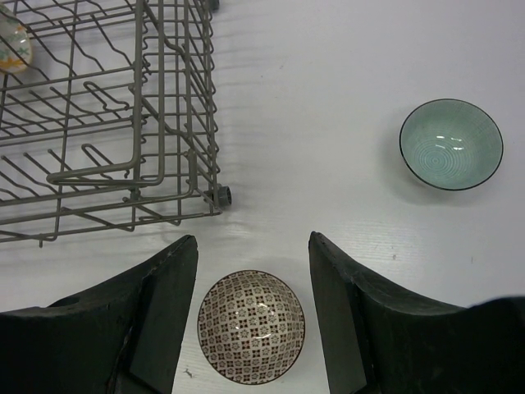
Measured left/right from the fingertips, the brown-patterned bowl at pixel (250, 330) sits 0.01m to the left.
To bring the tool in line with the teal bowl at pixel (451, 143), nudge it right.
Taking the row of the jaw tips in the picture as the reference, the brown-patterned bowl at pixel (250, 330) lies below it.
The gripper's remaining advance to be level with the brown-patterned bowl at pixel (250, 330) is 0.05m.
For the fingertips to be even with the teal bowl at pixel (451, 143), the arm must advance 0.23m.
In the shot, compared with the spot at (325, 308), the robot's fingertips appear higher.
